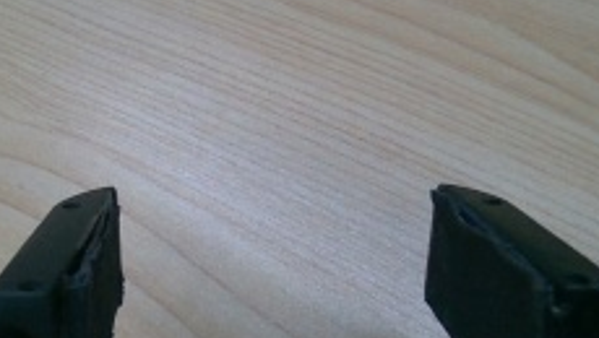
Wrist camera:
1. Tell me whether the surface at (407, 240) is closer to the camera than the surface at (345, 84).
yes
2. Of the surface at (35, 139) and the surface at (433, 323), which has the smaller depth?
The closer one is the surface at (433, 323).
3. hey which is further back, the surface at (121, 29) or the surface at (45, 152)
The surface at (121, 29) is deeper.
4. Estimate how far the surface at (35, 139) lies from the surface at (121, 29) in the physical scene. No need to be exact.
5 centimetres
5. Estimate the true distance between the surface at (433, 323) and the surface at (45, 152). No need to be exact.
Somewhere around 11 centimetres.
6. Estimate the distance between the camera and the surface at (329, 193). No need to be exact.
That's 15 centimetres.
